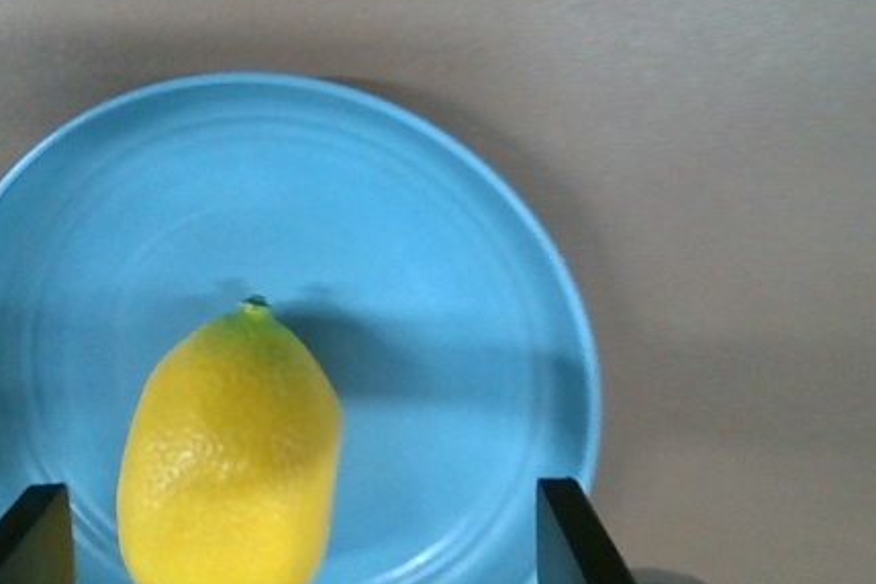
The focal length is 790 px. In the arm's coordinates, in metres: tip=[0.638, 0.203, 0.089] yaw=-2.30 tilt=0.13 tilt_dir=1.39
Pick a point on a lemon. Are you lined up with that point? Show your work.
Lemon: pixel (233, 444)
Spot straight below the gripper: (351, 344)
Error right in the picture ≈ -0.024 m
Error up in the picture ≈ -0.008 m
Picture right, in the arm's axes = (cos(yaw), sin(yaw)) = (cos(-2.30), sin(-2.30)) = (-0.666, -0.746)
Picture up, in the arm's axes = (-sin(yaw), cos(yaw)) = (0.746, -0.666)
Move = error right * picture right + error up * picture up = -0.024 * (-0.666, -0.746) + (-0.008) * (0.746, -0.666) = (0.010, 0.023) m
Goal = tip + move = (0.638, 0.203) + (0.010, 0.023) = (0.648, 0.226) m
Distance to move = sqrt(0.010^2 + 0.023^2) = 0.025 m
Lined up (within 0.02 m)? 0.025 >= 0.02, so no
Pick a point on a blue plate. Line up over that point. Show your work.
Blue plate: pixel (192, 195)
Spot straight below the gripper: (351, 344)
Error right in the picture ≈ -0.048 m
Error up in the picture ≈ 0.047 m
Picture right, in the arm's axes = (cos(yaw), sin(yaw)) = (cos(-2.30), sin(-2.30)) = (-0.666, -0.746)
Picture up, in the arm's axes = (-sin(yaw), cos(yaw)) = (0.746, -0.666)
Move = error right * picture right + error up * picture up = -0.048 * (-0.666, -0.746) + 0.047 * (0.746, -0.666) = (0.067, 0.005) m
Goal = tip + move = (0.638, 0.203) + (0.067, 0.005) = (0.705, 0.208) m
Distance to move = sqrt(0.067^2 + 0.005^2) = 0.067 m
Lined up to begin with (within 0.02 m)? 0.067 >= 0.02, so no
